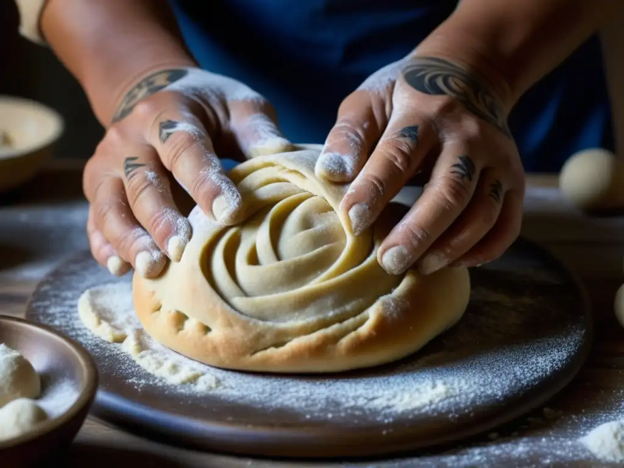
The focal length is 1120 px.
What's the range from the camera to the point at (28, 390), in m? Answer in JSON.
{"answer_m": 0.602}
Give me the range from the camera to the wooden board. [m] Answer in JSON.
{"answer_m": 0.654}
If you measured straight from the wooden board at pixel (358, 406) to the point at (28, 390) with a ruler, what would you get, in m? Answer in JSON.
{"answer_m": 0.187}
Could you check which is nearer to the camera, the point at (24, 164) or the point at (408, 273)? Answer in JSON.
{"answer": "point at (408, 273)"}
i need the depth for the dough at pixel (292, 282)
[m] Answer in JSON.
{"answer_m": 0.693}
Can you tell how far the point at (286, 263) is from the camera, in m? Answer in JSON.
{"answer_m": 0.690}
